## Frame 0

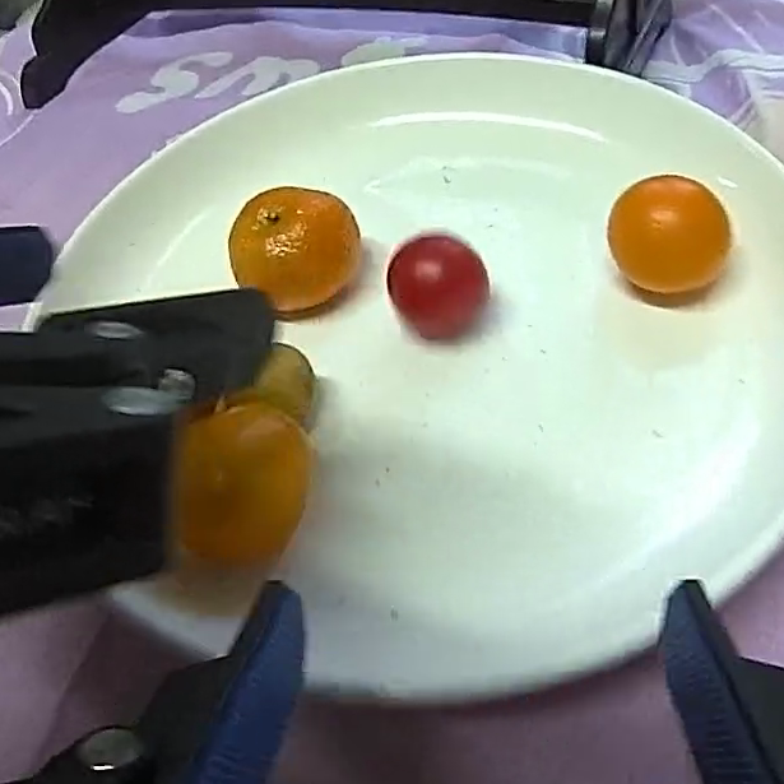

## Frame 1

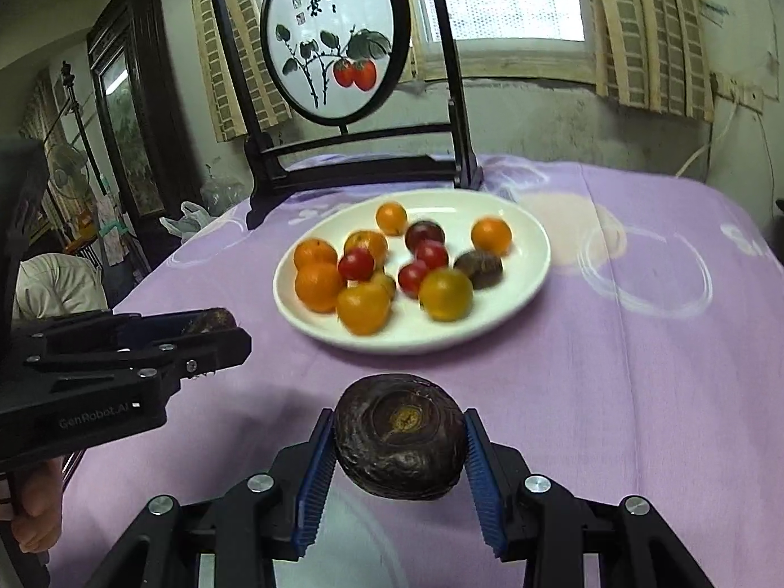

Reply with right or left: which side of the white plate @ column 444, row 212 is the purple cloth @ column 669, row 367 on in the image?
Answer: right
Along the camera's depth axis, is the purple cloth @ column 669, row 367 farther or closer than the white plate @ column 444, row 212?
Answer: closer
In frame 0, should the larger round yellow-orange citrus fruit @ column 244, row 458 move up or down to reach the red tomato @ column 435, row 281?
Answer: up
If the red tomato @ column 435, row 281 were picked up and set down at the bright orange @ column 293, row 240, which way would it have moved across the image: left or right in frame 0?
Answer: left
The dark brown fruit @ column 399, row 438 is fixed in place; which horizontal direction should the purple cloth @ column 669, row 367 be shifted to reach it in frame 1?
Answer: left
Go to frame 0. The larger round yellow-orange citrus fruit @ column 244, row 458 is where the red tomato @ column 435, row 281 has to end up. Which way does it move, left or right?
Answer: left
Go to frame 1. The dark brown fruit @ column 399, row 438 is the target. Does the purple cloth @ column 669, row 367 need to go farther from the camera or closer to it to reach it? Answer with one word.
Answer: closer
